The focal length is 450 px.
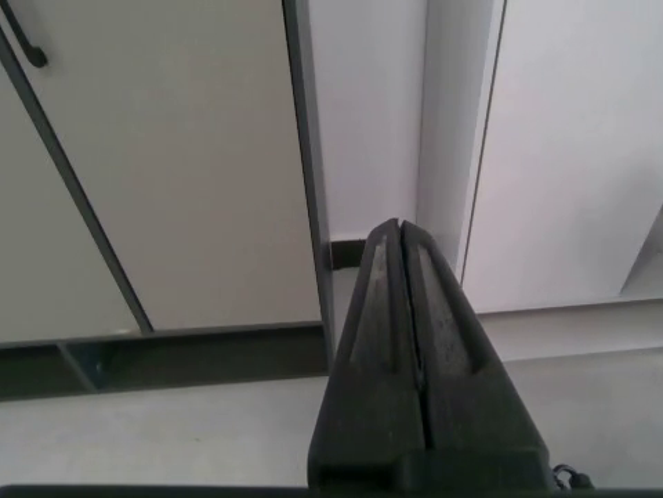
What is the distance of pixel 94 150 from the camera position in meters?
0.397

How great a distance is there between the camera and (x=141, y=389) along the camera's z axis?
0.619 meters

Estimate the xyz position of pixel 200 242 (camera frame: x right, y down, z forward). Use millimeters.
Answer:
(-129, -6, 459)

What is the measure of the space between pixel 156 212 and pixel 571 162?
394 millimetres

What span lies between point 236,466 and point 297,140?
1.283ft

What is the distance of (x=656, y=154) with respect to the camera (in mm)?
411

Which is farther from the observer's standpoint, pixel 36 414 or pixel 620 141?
pixel 36 414

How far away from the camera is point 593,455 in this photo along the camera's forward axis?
0.515m

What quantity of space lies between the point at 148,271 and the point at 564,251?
449 mm

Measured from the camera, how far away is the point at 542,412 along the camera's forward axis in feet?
1.835

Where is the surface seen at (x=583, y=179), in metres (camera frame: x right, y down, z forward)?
(0.248, -0.069, 0.425)

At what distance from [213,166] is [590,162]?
350 mm

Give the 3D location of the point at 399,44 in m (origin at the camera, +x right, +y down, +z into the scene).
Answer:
(0.087, -0.257, 0.565)

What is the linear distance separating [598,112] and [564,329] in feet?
1.113

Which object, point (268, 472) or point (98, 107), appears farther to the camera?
point (268, 472)

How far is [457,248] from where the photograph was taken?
47.7cm

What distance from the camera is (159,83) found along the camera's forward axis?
360 mm

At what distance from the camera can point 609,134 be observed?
1.299 ft

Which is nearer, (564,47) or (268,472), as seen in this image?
(564,47)

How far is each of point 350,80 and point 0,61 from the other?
368mm

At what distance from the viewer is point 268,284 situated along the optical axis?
49.9 cm
